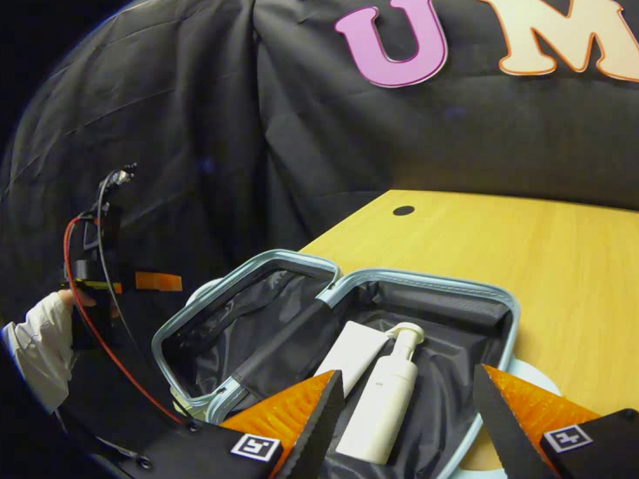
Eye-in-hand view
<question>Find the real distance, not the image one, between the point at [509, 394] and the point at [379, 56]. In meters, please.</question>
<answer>approximately 0.83 meters</answer>
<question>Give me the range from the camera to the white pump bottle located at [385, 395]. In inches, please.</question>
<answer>approximately 9 inches</answer>
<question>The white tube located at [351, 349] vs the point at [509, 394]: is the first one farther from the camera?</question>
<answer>yes</answer>
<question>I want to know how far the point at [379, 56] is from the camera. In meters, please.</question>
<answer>approximately 0.60 meters</answer>
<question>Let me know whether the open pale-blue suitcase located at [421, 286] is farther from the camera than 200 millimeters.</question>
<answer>yes</answer>
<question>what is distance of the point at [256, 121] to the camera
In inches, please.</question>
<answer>approximately 38 inches</answer>
